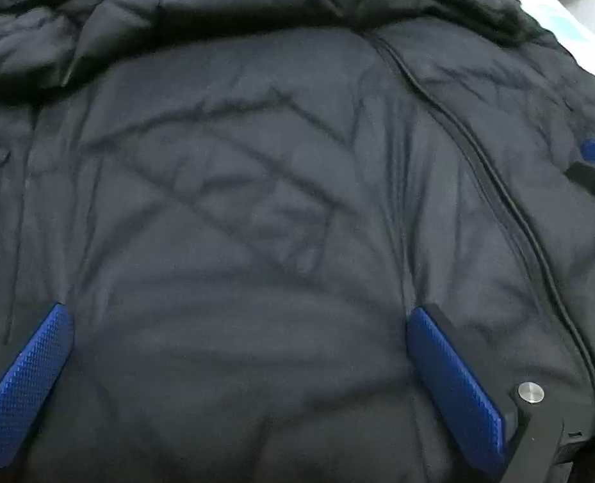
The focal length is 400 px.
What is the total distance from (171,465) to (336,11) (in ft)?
0.652

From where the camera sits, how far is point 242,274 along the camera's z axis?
0.107 metres

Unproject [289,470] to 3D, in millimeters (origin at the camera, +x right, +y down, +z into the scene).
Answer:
(0, 55, 83)

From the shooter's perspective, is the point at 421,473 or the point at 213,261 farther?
the point at 213,261

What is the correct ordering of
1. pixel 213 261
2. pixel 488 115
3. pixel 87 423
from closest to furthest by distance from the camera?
1. pixel 87 423
2. pixel 213 261
3. pixel 488 115

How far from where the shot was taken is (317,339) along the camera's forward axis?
10.2 centimetres

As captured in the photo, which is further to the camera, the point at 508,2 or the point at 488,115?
the point at 508,2

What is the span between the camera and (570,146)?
0.163 m

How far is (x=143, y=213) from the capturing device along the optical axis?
4.34 inches

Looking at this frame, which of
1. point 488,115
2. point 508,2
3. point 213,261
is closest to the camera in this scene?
point 213,261

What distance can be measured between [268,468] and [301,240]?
0.064 meters

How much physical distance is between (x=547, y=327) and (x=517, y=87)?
135 mm

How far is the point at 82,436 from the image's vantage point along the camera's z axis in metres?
0.076

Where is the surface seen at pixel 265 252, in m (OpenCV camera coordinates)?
(-0.009, 0.003, 0.112)

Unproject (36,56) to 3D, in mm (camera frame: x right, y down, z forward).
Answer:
(-103, -73, 120)

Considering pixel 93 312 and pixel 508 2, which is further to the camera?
pixel 508 2

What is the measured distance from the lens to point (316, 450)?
0.086 meters

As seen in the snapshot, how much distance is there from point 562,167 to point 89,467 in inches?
8.27

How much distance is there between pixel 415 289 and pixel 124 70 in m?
0.133

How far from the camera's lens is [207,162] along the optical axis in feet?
0.393

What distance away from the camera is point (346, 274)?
4.43 inches

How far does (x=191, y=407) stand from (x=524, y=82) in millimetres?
226

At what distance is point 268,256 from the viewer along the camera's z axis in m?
0.111
